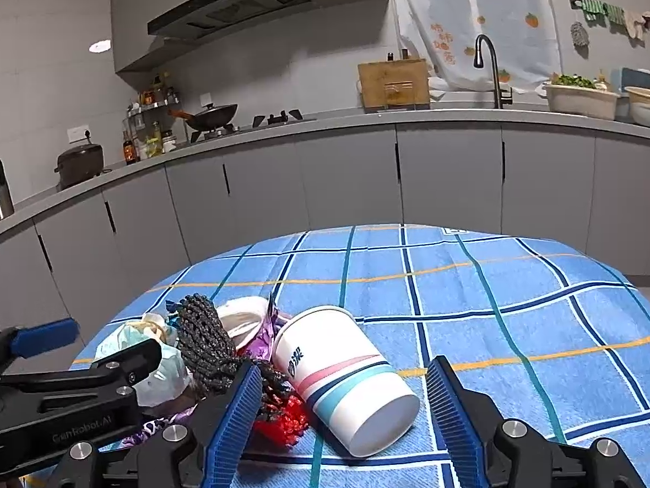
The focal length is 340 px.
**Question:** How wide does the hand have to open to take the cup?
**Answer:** approximately 5.4 centimeters

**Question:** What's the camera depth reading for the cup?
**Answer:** approximately 18.9 centimeters

